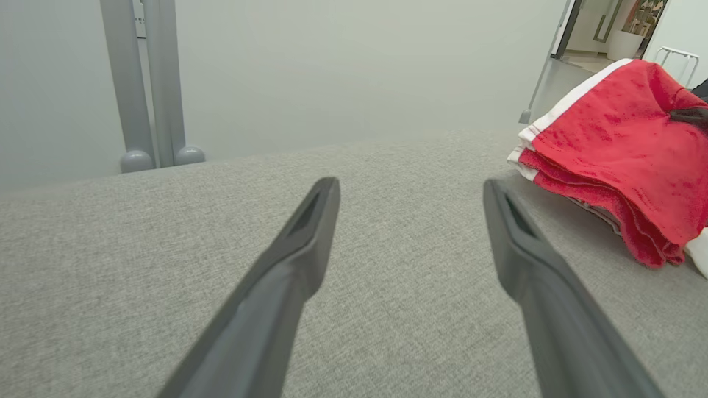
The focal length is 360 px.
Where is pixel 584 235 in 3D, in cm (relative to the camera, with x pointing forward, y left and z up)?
(27.2, -18.9, -3.1)

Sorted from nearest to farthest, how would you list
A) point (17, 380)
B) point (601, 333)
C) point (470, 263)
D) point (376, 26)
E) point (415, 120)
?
point (601, 333) < point (17, 380) < point (470, 263) < point (376, 26) < point (415, 120)

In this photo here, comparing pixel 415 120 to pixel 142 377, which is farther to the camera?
pixel 415 120

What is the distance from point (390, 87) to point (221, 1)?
0.350 meters

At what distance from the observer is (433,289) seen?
207mm

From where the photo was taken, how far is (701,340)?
19.8 cm

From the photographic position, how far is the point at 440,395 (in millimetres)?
158

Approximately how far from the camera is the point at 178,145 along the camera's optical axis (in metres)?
0.589

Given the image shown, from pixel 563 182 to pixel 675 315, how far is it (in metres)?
0.117

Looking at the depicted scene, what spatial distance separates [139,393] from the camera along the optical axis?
0.150 metres

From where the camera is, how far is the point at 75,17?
44.7cm

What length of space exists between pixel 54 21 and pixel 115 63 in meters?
0.075

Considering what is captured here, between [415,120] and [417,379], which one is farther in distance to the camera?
[415,120]

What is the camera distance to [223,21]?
0.522 metres

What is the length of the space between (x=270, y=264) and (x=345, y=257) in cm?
14.6

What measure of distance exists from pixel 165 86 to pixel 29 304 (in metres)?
0.432

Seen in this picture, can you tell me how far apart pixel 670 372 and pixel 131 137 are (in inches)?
25.58

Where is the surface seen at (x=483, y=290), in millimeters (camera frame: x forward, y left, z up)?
(210, -78, -55)

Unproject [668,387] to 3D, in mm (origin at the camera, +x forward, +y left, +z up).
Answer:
(170, -164, -100)

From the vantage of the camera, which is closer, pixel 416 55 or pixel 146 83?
pixel 146 83

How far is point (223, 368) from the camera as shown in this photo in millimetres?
64

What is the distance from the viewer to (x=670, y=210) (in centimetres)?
23.9

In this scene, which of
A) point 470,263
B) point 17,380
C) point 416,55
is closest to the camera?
point 17,380
